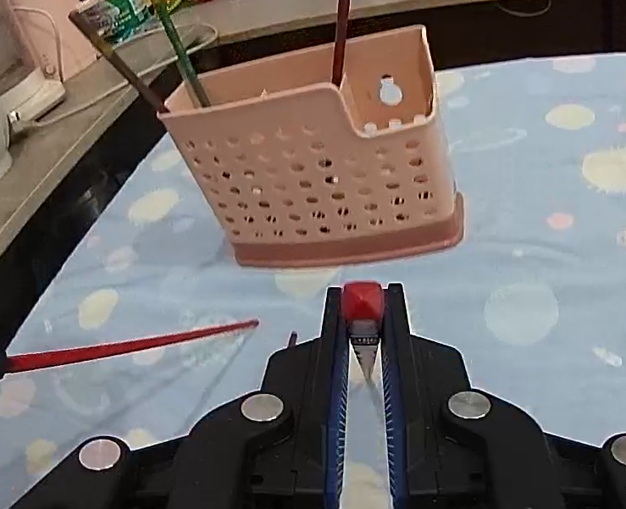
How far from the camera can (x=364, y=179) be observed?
1.121 feet

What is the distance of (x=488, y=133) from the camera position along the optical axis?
453mm

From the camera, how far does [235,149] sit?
0.346 meters

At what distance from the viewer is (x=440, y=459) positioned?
72mm

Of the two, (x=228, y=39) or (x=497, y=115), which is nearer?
(x=497, y=115)

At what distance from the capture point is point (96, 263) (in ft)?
1.657

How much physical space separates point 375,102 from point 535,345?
7.87 inches

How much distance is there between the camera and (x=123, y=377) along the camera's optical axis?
384 millimetres

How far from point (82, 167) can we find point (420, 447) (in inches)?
33.09

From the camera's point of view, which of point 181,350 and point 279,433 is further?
point 181,350

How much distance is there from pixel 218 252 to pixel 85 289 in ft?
0.473

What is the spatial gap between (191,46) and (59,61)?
0.242 metres

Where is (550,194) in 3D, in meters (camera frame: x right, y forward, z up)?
(0.181, 0.372, 0.043)

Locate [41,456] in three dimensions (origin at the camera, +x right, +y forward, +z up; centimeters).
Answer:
(-21.1, 34.7, -16.2)

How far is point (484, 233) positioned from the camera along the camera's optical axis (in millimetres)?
366

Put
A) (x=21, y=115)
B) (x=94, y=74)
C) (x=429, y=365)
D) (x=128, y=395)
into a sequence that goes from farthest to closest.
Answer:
1. (x=94, y=74)
2. (x=21, y=115)
3. (x=128, y=395)
4. (x=429, y=365)

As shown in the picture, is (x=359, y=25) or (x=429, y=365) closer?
(x=429, y=365)

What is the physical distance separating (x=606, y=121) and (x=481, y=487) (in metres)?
0.446

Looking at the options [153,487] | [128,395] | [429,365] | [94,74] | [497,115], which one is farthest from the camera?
[94,74]

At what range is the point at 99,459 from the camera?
0.220 ft

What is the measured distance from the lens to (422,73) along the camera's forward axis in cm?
33.3

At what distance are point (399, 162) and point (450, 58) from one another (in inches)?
23.70

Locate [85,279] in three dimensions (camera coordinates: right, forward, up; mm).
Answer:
(-227, 490, -30)
